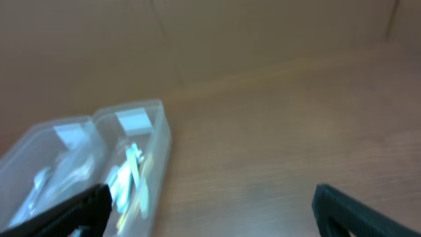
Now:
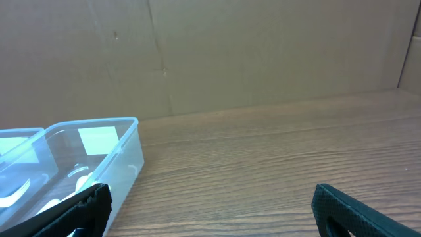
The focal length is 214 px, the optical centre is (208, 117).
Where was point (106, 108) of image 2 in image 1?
[126, 85]
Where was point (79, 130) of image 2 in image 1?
[116, 113]
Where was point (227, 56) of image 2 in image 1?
[226, 26]
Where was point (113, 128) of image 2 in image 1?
[143, 109]
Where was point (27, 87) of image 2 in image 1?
[55, 76]
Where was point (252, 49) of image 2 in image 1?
[248, 17]
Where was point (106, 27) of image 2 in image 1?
[112, 15]
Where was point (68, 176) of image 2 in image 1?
[116, 147]
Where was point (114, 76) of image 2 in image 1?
[128, 57]
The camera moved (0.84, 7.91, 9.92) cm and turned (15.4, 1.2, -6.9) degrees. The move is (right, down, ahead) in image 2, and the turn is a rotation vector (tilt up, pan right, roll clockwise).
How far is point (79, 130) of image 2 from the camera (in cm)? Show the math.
Same point in image 1: (116, 113)
Lens distortion: small
Corrected for the turn = (116, 113) rotated by (-15.4, -1.2, 6.9) degrees = (106, 160)
Parallax in y = 160 - 130 = 30 px
Pixels from centre = 160 - 117 = 43 px
Depth = (focal length * move down - pixels from centre * move ahead) / parallax = (214 * 7.91 - 43 * 9.92) / 30 = (1692.74 - 426.56) / 30 = 1266.18 / 30 = 42.2 cm
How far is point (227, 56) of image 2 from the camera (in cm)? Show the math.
Same point in image 1: (226, 26)
Lens distortion: small
Corrected for the turn = (226, 26) rotated by (-15.4, -1.2, 6.9) degrees = (227, 91)
Parallax in y = 91 - 56 = 35 px
Pixels from centre = 91 - 117 = -26 px
Depth = (focal length * move down - pixels from centre * move ahead) / parallax = (214 * 7.91 - (-26) * 9.92) / 35 = (1692.74 - (-257.92)) / 35 = 1950.66 / 35 = 55.7 cm
